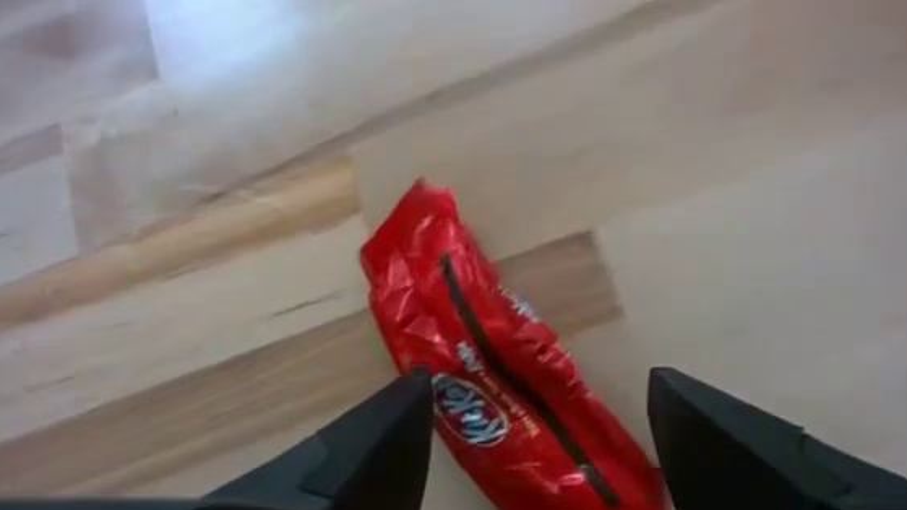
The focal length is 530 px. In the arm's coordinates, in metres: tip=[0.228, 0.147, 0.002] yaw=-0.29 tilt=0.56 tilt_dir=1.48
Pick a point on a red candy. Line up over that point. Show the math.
Red candy: at (507, 408)
Spot straight below the gripper: (543, 388)
Gap right in the picture: about -0.008 m
Gap up in the picture: about -0.004 m
Picture right, in the arm's axes = (cos(yaw), sin(yaw)) = (cos(-0.29), sin(-0.29)) = (0.958, -0.286)
Picture up, in the arm's axes = (-sin(yaw), cos(yaw)) = (0.286, 0.958)
Move = gap right * picture right + gap up * picture up = -0.008 * (0.958, -0.286) + (-0.004) * (0.286, 0.958) = (-0.009, -0.002) m
Target = tip + move = (0.228, 0.147) + (-0.009, -0.002) = (0.219, 0.145) m
Length of the move = sqrt((-0.009)^2 + (-0.002)^2) = 0.009 m
Lined up before moving (within 0.02 m)? 0.009 < 0.02, so yes
